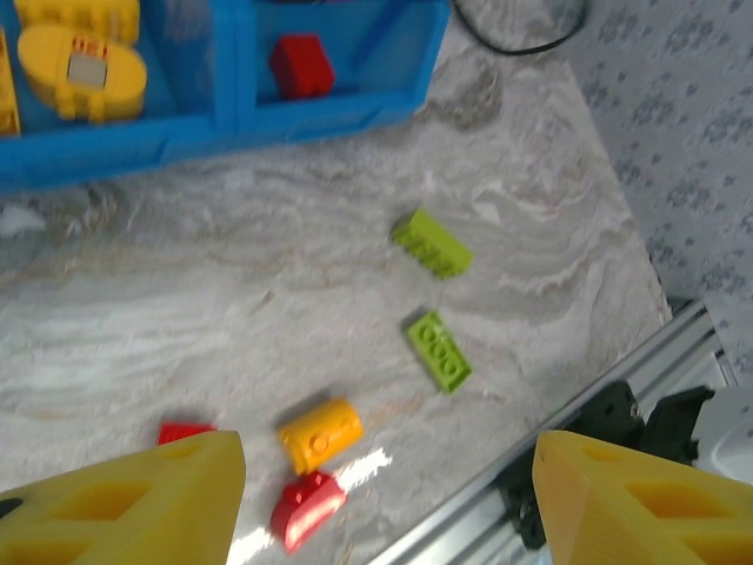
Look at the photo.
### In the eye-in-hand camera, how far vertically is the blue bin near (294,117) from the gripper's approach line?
Move 40 mm up.

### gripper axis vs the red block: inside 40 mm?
nope

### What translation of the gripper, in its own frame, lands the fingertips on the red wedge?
The red wedge is 48 mm to the left, 174 mm down and 123 mm forward.

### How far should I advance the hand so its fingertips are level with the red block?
Estimated 303 mm.

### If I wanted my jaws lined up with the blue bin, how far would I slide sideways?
I'd say 61 mm to the left.

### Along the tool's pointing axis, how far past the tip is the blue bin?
Roughly 249 mm.

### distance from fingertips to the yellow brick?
213 mm away.

